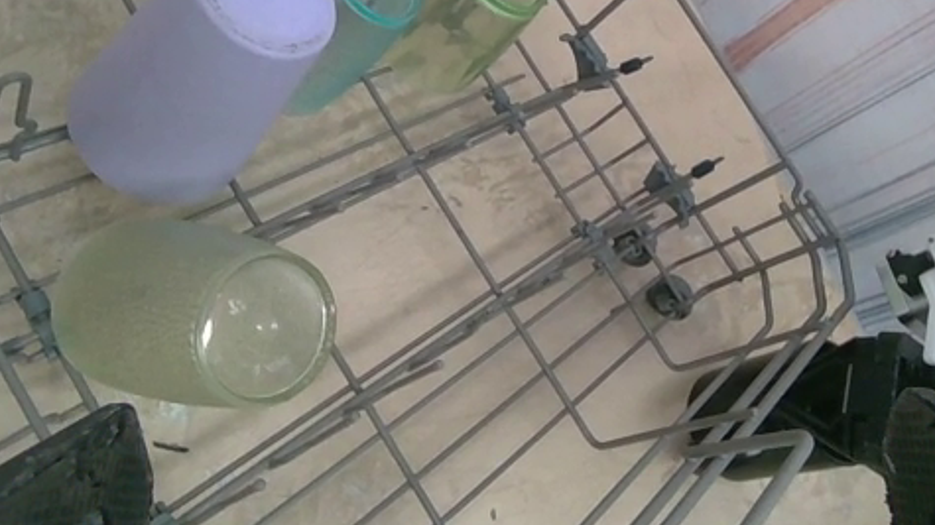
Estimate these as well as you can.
will need to grip the paler yellow-green cup seen at (172,311), how wide is it
Answer in cm. Around 6.7 cm.
Tell me the distance from the viewpoint to the paler yellow-green cup seen at (172,311). Answer in cm. Around 27.2 cm.
How far is the tall lavender cup seen at (172,107) from where the picture was taken (cm)? Around 31.5 cm.
